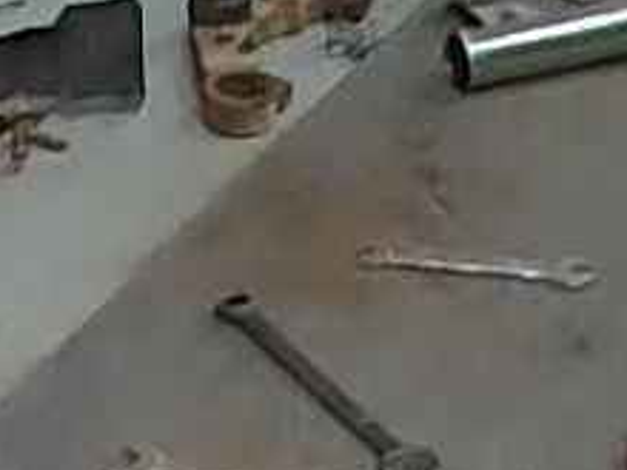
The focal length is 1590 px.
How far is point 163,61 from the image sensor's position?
1070mm

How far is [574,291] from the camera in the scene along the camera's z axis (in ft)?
2.796

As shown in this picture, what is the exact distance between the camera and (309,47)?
3.624ft

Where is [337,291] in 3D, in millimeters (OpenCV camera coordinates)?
(13, 30, 849)

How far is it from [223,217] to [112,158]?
0.149 m

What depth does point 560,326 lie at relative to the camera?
82.8 centimetres

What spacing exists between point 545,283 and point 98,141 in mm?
310

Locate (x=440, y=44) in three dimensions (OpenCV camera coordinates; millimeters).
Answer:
(84, -127, 1061)

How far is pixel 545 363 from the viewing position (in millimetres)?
807

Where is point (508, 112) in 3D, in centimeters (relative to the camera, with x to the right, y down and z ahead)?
(12.3, -7.7, 101.1)

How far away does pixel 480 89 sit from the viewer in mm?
1022

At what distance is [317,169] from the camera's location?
937 mm

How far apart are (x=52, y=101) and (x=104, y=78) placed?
0.036 m

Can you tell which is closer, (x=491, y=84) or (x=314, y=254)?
(x=314, y=254)

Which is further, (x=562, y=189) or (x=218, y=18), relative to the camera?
(x=218, y=18)

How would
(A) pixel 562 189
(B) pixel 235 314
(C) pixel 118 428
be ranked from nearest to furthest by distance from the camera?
(C) pixel 118 428 < (B) pixel 235 314 < (A) pixel 562 189

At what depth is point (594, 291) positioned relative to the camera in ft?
2.807

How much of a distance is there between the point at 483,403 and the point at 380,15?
0.442 meters

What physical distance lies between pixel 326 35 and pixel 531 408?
41.7 cm

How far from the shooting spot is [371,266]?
86.5cm

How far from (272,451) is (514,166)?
286 mm

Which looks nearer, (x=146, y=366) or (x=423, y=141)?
(x=146, y=366)

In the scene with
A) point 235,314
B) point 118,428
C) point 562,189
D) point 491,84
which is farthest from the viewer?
point 491,84
